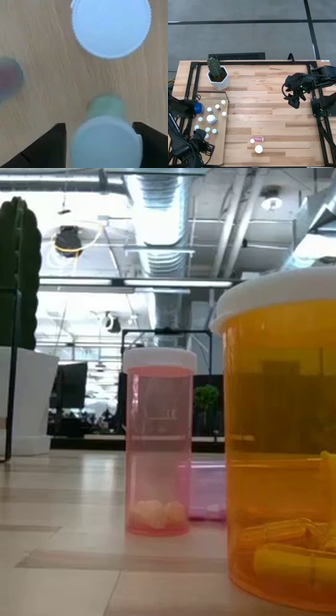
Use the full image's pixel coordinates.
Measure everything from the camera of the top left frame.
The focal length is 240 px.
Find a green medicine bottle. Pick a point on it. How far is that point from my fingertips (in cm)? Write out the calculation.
Where the fingertips would meet: pixel (99, 134), depth ≈ 11.0 cm
Green medicine bottle: pixel (105, 153), depth ≈ 8.7 cm
Ahead = object depth - fingertip depth = 8.7 - 11.0 = -2.3 cm
Right of the fingertips ≈ 0.0 cm
Down from the fingertips ≈ 0.3 cm
Straight-line distance = sqrt(ahead^2 + right^2 + down^2) = sqrt((-2.3)^2 + 0.0^2 + 0.3^2) = 2.3 cm
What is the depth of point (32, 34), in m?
0.137
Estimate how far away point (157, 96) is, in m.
0.147
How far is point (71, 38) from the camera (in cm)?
13.8
